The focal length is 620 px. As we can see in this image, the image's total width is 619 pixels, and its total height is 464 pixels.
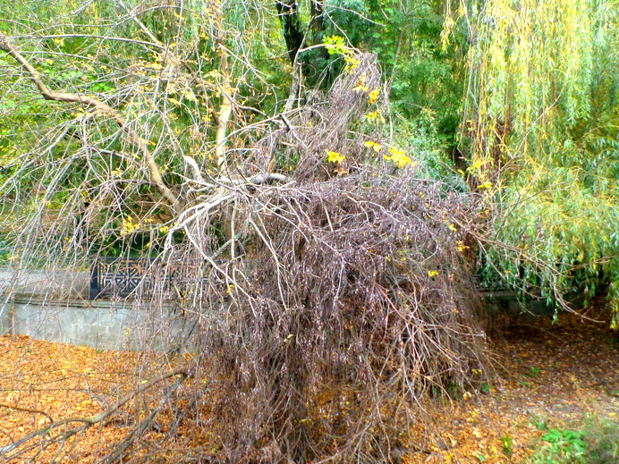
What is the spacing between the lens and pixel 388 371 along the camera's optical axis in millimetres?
5676

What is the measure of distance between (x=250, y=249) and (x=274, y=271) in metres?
0.48

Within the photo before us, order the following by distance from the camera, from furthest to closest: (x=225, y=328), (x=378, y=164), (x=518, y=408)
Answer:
1. (x=518, y=408)
2. (x=378, y=164)
3. (x=225, y=328)

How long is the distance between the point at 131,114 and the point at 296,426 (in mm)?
3708

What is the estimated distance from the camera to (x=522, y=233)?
22.0 ft

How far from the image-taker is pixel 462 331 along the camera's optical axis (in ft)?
20.7

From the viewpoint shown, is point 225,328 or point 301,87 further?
point 301,87

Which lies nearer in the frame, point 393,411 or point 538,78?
point 393,411

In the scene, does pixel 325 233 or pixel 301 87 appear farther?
pixel 301 87

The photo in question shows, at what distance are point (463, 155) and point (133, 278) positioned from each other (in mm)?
4404

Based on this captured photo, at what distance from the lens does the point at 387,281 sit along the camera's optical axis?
18.1 ft

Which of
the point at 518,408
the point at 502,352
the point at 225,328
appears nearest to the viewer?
the point at 225,328

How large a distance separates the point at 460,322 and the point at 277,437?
2.16 metres

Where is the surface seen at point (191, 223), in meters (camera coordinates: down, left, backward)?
(-0.08, 1.12, -5.88)

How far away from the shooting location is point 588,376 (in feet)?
28.4

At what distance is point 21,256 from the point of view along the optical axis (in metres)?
6.04

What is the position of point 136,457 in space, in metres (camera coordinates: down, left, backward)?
(2.26, 1.73, -6.18)

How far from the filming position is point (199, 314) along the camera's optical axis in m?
5.25

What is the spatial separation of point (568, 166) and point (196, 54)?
183 inches

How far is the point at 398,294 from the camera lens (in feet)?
17.8

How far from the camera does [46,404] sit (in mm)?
8481

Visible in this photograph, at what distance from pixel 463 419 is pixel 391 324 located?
237 cm

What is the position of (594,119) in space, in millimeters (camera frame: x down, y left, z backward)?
(-1347, -3393, -7632)
